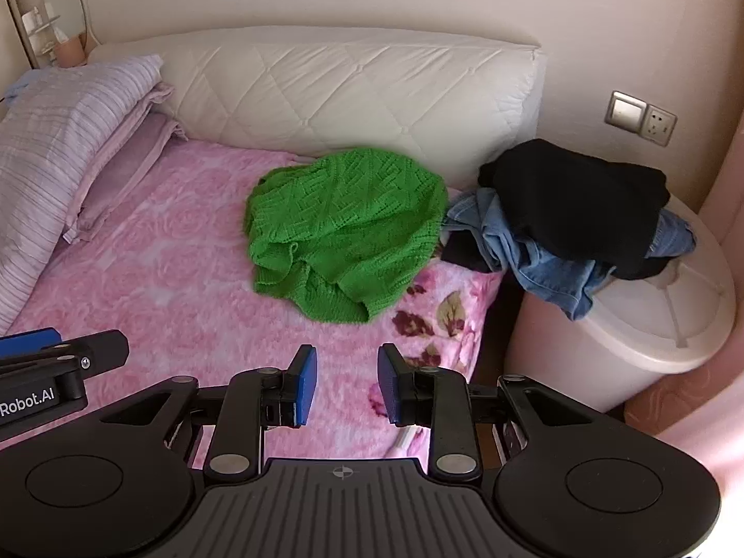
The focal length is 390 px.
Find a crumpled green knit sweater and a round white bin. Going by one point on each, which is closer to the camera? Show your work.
Crumpled green knit sweater: pixel (343, 233), depth: about 67.2 cm
Round white bin: pixel (654, 336), depth: about 46.8 cm
Comparison: 46.8 < 67.2
Closer to the camera: round white bin
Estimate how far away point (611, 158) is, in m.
0.740
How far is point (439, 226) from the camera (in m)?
0.642
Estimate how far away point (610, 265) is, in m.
0.479
